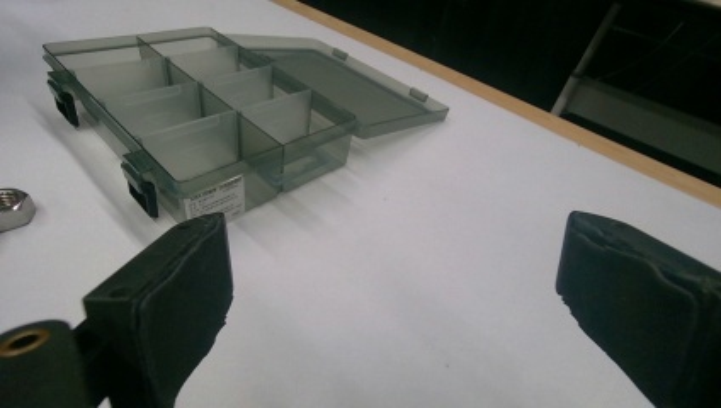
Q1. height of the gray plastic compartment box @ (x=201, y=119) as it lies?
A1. 0.043 m

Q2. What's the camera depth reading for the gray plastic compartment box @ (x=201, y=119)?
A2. 0.223 m

